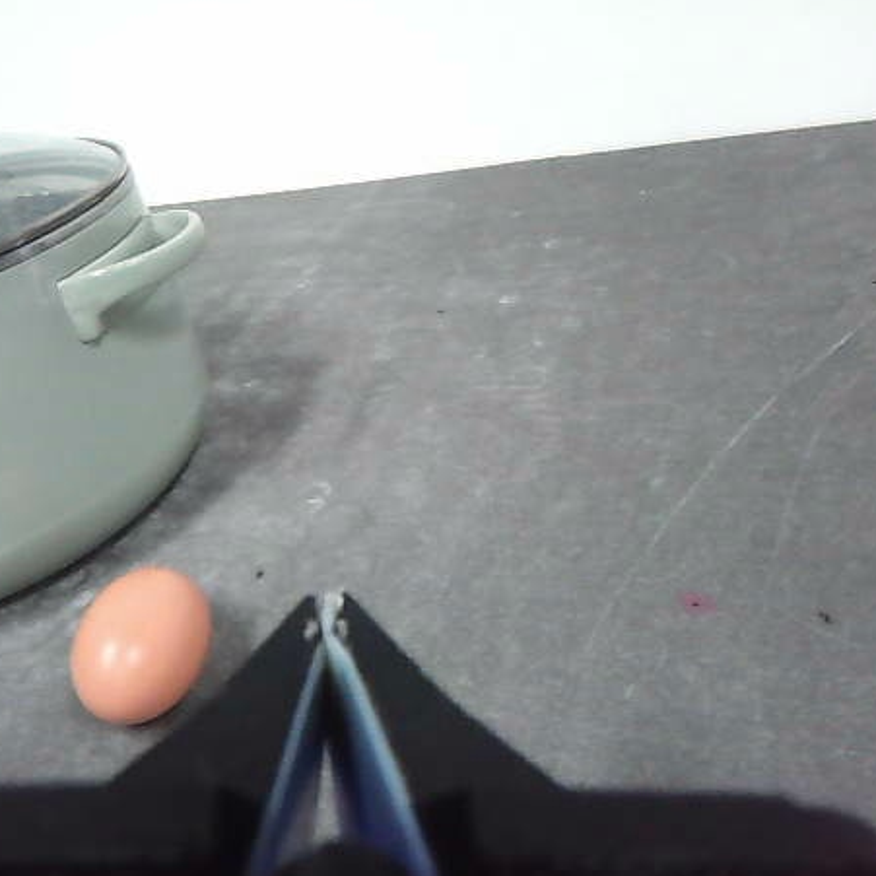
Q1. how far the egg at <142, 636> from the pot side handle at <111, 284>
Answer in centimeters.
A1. 12.6 cm

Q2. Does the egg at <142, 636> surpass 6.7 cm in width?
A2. no

